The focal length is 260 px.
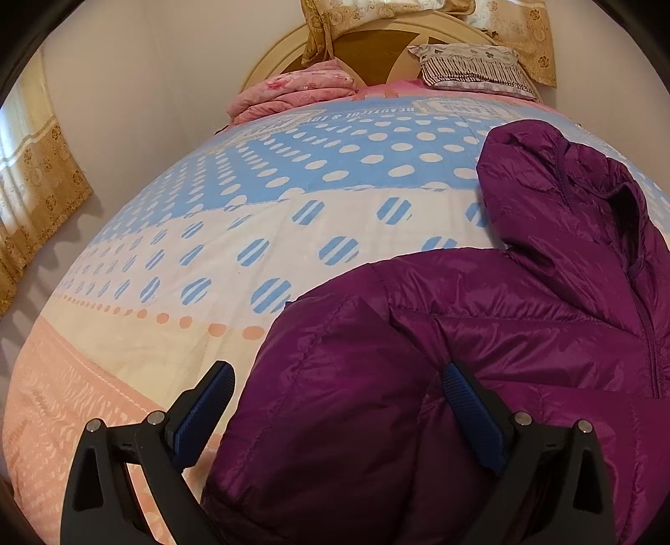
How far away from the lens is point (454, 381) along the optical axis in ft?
0.287

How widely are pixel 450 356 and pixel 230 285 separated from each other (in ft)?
0.508

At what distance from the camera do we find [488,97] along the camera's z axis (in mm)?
637

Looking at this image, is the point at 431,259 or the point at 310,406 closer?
the point at 310,406

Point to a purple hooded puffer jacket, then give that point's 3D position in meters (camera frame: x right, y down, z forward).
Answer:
(524,319), at (0.086, 0.014, 0.096)

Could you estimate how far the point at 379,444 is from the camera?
0.232ft

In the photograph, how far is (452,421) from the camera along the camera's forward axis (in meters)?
0.083

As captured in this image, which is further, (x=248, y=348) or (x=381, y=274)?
(x=248, y=348)

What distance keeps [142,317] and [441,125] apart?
50.9 cm

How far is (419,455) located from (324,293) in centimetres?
8.2

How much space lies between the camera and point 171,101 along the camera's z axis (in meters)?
1.259

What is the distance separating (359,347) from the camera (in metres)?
0.094

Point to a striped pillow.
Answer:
[473,69]

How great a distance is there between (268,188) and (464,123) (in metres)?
0.380

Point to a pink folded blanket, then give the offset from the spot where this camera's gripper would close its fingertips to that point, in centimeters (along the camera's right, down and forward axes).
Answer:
(293, 90), offset (-18.2, -85.8, 70.0)

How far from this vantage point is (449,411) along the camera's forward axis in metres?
0.087

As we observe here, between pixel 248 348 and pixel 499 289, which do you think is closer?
pixel 499 289

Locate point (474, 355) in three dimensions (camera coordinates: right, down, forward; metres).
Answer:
(0.056, 0.027, 0.092)

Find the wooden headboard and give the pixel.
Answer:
(377,46)

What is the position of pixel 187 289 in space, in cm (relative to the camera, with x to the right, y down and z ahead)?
(-12.6, 0.1, 19.0)

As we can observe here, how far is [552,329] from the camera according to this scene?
0.088 m
